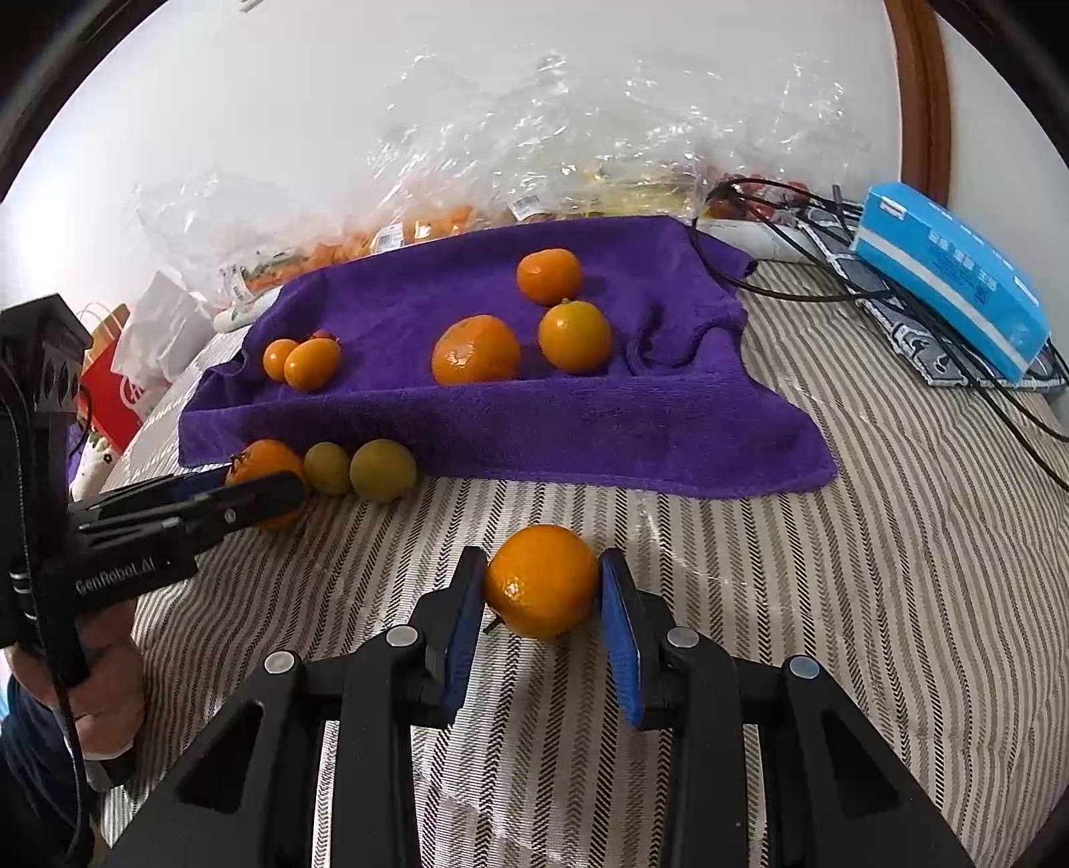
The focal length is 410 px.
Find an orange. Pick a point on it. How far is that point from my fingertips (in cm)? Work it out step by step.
Where the fingertips would meet: pixel (546, 567), depth: about 12.9 cm
Orange: pixel (540, 583), depth: about 10.3 cm
Ahead = object depth - fingertip depth = 10.3 - 12.9 = -2.6 cm
Right of the fingertips: about -0.2 cm
Down from the fingertips: about -0.3 cm
Straight-line distance = sqrt(ahead^2 + right^2 + down^2) = sqrt((-2.6)^2 + (-0.2)^2 + (-0.3)^2) = 2.6 cm
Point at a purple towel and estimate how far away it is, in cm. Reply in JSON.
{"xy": [677, 417], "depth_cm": 13.4}
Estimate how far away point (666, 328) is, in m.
0.19
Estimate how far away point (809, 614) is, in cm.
10.5
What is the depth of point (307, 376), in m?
0.22
